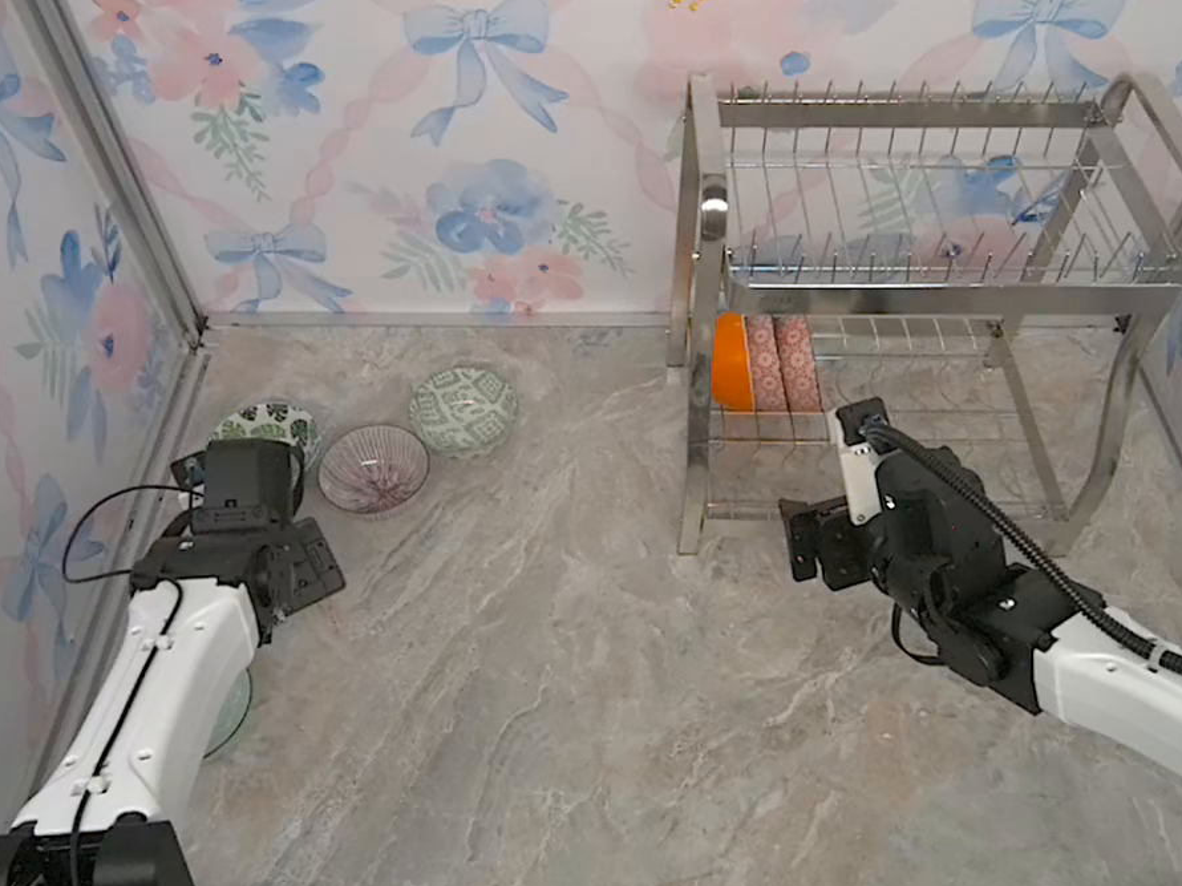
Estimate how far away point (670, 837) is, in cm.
84.9
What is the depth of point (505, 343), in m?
1.213
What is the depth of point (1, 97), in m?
0.901
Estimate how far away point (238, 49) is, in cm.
99.5
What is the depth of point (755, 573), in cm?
101.0
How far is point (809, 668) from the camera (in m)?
0.944
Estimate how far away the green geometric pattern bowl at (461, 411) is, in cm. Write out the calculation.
True span ≈ 11.3 cm
Edge pixels: (425, 375), (497, 447)
Span in pixels = √((497 - 425)² + (447 - 375)²) = 102 px
Focal length ≈ 990 px
Distance = focal length × true span / span in pixels = 990 × 11.3 / 102 = 109.7 cm
